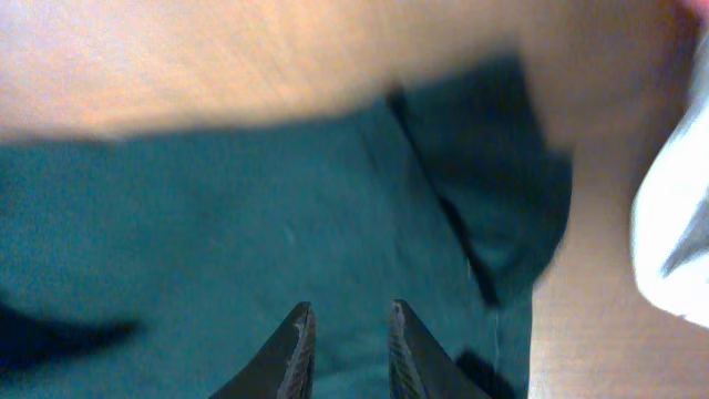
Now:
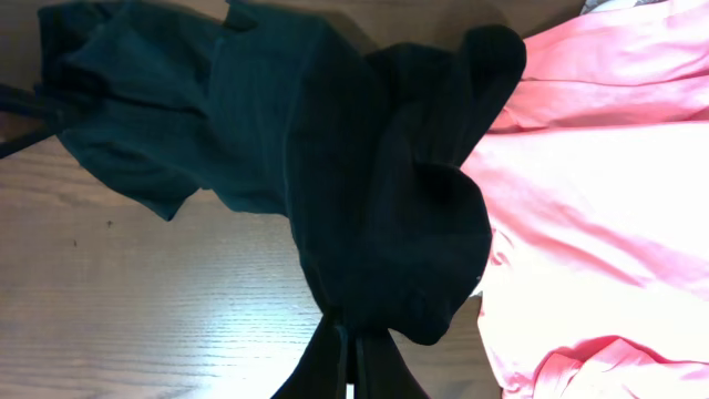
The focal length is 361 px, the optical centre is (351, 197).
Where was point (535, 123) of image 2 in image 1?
out of view
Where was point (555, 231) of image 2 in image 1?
out of view
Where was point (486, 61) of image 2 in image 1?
out of view
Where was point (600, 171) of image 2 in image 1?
out of view
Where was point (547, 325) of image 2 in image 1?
out of view
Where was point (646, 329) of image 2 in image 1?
out of view
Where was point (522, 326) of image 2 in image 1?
out of view
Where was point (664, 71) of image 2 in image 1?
out of view
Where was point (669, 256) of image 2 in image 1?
out of view
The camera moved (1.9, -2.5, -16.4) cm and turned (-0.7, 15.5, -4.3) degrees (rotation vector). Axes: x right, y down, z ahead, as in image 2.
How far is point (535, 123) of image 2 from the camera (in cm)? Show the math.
In image 1: out of view, so can't triangulate
Estimated depth ≈ 31.6 cm
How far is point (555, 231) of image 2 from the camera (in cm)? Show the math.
In image 1: out of view, so can't triangulate
Estimated depth ≈ 31.5 cm
